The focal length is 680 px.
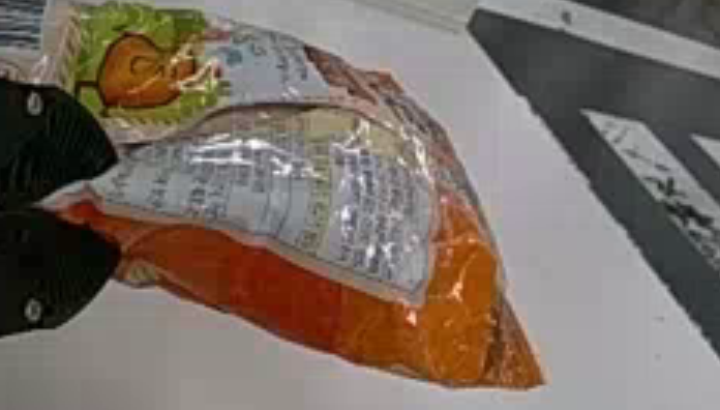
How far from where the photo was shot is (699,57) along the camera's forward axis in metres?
4.583

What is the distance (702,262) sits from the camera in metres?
2.368

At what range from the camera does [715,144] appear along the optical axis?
3371 millimetres

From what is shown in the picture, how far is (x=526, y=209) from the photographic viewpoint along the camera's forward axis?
0.552 metres

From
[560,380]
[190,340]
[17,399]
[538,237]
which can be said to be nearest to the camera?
[17,399]

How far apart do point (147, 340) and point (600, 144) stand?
271.2cm

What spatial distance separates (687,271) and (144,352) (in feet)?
7.531

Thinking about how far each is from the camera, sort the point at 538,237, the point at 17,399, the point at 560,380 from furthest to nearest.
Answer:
the point at 538,237 > the point at 560,380 > the point at 17,399

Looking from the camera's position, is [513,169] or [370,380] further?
[513,169]

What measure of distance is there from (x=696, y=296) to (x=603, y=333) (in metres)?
1.945

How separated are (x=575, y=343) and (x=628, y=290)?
0.102 meters

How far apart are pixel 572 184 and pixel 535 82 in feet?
8.217

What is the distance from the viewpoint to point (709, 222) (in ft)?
8.678

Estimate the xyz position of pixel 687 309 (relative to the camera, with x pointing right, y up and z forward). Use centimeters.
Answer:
(99.7, -31.8, 210.6)

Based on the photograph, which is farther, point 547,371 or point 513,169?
point 513,169

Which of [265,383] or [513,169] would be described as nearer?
[265,383]

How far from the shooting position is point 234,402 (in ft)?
1.015

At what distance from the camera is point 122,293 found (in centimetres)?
32.7

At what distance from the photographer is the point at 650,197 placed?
2.601m

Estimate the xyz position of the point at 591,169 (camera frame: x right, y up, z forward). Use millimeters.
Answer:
(859, 134, 2561)

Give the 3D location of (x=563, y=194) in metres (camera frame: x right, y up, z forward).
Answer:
(0.177, 0.010, 0.600)

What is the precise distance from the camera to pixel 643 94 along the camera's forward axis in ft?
11.406

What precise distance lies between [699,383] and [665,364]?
27mm
